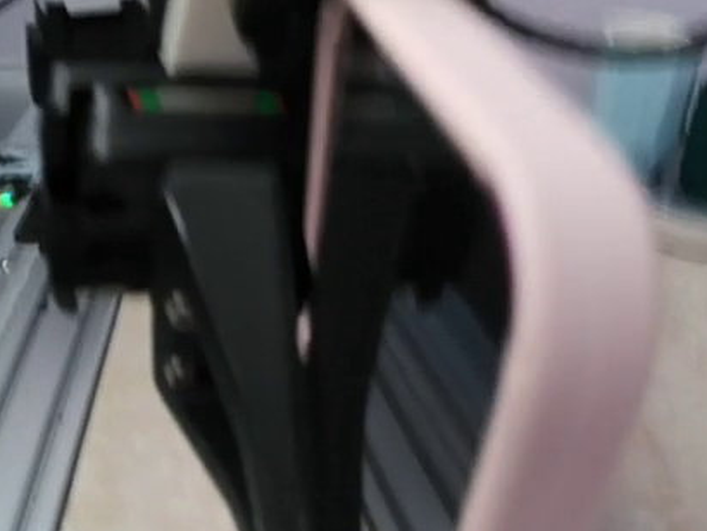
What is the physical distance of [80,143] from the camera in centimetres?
15.6

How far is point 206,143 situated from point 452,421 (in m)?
0.318

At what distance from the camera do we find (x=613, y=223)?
0.205ft

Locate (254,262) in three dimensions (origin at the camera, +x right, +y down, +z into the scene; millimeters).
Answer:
(-16, 0, 146)

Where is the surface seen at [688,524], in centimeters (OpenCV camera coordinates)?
(16.5, 12.9, 41.0)

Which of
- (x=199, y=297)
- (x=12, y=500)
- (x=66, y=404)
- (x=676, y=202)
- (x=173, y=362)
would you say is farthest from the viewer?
(x=676, y=202)

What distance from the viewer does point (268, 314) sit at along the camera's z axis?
0.143m

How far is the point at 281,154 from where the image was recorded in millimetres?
159

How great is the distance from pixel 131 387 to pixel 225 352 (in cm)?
34.1

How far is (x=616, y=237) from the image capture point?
6.2 centimetres

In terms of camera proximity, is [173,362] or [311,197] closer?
[311,197]

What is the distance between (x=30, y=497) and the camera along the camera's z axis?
1.286 feet

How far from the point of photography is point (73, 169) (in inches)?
6.18

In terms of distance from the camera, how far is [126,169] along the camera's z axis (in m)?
0.151

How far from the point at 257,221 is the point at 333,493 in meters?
0.047

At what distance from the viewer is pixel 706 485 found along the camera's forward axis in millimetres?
433

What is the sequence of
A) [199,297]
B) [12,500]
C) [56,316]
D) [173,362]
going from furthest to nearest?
1. [56,316]
2. [12,500]
3. [173,362]
4. [199,297]

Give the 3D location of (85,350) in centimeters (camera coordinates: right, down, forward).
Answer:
(-15.1, 4.8, 48.3)

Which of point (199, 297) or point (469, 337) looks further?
point (469, 337)

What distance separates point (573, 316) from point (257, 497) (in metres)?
0.091

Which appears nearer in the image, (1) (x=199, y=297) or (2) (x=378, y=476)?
(1) (x=199, y=297)

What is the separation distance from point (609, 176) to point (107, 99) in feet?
0.378

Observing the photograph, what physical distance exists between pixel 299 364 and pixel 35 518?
11.55 inches
